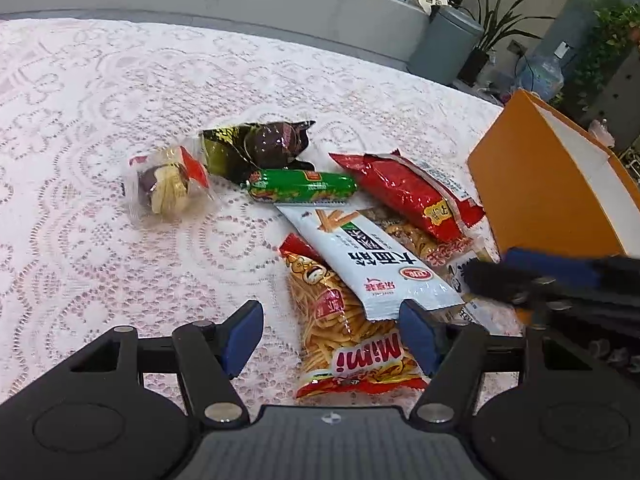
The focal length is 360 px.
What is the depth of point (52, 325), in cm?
15.0
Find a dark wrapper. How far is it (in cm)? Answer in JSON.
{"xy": [266, 140], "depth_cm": 27.1}
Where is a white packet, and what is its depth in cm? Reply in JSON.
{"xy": [368, 261], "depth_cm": 20.3}
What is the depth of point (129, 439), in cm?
4.8
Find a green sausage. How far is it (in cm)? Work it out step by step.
Pixel: (303, 186)
Edges: (301, 204), (302, 170)
Size in pixels = √((302 − 301)² + (204 − 170)²) = 34 px
Real size ≈ 2.6 cm
Depth = focal length × real size ÷ size in pixels = 360 × 2.6 ÷ 34 = 27.5 cm
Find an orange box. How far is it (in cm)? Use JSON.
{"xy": [538, 179], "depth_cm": 29.5}
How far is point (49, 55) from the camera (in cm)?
28.6
